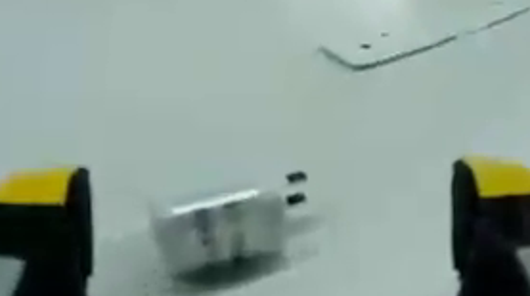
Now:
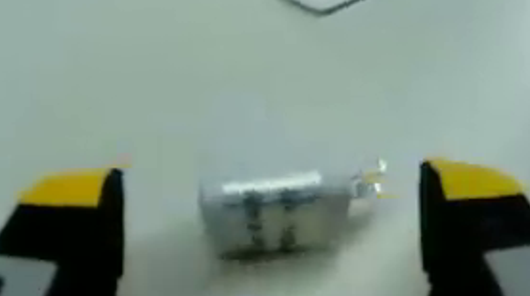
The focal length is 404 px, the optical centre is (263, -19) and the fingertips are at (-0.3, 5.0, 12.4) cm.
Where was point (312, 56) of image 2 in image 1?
[346, 110]
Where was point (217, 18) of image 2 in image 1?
[256, 65]
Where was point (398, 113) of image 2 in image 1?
[424, 165]
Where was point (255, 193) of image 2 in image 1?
[202, 210]
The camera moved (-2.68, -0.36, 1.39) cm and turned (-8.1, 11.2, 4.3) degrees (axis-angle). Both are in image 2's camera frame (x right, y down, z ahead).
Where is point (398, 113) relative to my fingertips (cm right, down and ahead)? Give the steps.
In image 1: (424, 165)
Lens distortion: too large to triangulate
Estimated depth ≈ 18.7 cm
Right of the camera ≈ 6.8 cm
Down from the camera ≈ 6.6 cm
Offset = (right, down, depth) − fingertips = (6.8, 6.6, 18.7) − (-0.3, 5.0, 12.4) = (7.1, 1.6, 6.3) cm
Would the fingertips close on that exact spot? no
